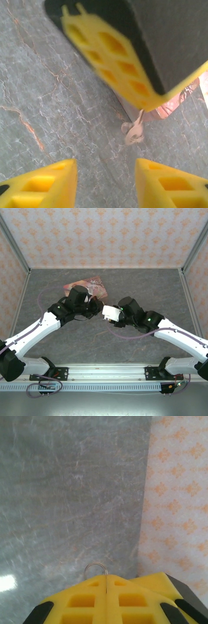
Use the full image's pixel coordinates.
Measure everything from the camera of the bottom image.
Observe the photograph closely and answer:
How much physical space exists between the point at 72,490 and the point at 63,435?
0.11 m

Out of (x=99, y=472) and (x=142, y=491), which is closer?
(x=99, y=472)

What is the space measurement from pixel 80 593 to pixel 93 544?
1.237ft

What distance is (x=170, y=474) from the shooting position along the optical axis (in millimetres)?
686

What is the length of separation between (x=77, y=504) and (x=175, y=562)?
1.580 ft

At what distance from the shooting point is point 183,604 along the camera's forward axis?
0.11m

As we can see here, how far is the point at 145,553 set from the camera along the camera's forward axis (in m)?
0.74

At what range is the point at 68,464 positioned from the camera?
0.35 metres

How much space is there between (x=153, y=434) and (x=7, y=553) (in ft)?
2.40

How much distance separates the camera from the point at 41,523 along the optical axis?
31.9cm

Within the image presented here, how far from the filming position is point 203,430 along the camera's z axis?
619 millimetres

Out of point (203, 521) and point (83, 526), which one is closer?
point (83, 526)

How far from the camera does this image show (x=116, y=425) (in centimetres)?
47.8

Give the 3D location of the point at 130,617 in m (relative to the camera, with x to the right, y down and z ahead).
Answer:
(0.009, 0.034, 0.058)

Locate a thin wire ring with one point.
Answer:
(96, 567)

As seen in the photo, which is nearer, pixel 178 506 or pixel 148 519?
pixel 178 506

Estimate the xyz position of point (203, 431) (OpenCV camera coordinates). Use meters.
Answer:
(0.363, -0.323, 0.619)

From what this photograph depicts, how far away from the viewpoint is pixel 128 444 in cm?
54.0
